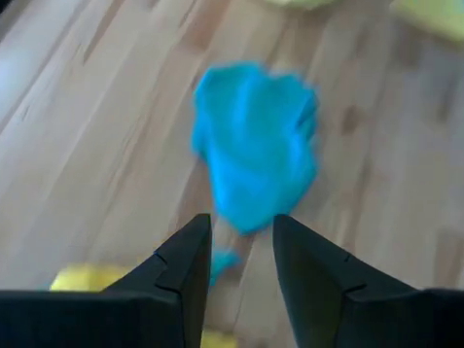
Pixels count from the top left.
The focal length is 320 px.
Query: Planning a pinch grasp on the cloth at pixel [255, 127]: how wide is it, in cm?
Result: 12.7 centimetres
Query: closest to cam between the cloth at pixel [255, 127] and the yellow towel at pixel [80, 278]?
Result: The yellow towel
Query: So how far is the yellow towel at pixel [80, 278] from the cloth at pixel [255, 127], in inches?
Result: 8.8 inches
